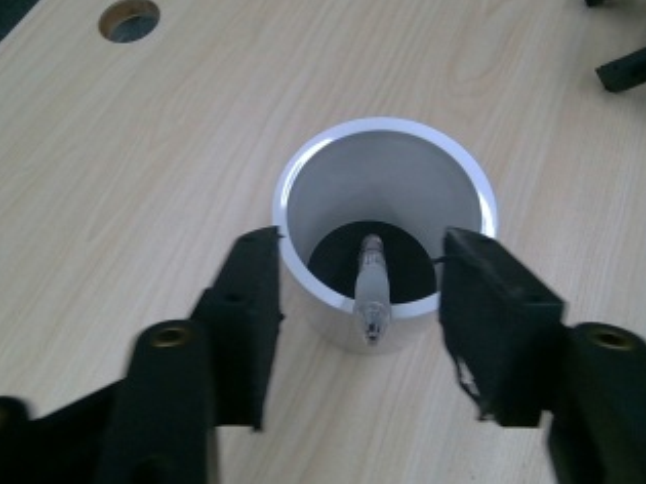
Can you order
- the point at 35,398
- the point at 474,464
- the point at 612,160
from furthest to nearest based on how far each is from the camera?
1. the point at 612,160
2. the point at 35,398
3. the point at 474,464

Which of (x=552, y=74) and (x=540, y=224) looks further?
(x=552, y=74)

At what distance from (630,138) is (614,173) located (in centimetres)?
3.1

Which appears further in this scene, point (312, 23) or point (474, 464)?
point (312, 23)

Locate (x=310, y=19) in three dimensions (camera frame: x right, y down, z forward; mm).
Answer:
(-10, -171, 342)

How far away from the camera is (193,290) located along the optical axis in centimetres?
26.3

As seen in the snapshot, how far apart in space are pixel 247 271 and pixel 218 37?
0.306 meters

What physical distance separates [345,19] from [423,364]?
0.850ft

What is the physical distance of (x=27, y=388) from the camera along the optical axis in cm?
24.6

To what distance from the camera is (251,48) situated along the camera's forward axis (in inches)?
13.12

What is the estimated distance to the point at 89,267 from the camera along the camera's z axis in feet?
0.892

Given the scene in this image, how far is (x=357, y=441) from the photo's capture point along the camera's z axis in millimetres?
228

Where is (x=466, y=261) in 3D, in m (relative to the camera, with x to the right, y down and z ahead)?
(0.029, 0.004, 0.091)

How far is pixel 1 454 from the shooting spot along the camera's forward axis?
2.16 inches

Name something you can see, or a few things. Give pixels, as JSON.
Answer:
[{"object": "clear pen-like stick", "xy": [372, 294]}]

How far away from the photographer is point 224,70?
12.85 inches

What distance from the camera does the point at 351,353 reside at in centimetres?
24.5

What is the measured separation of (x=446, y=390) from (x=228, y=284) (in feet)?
0.614
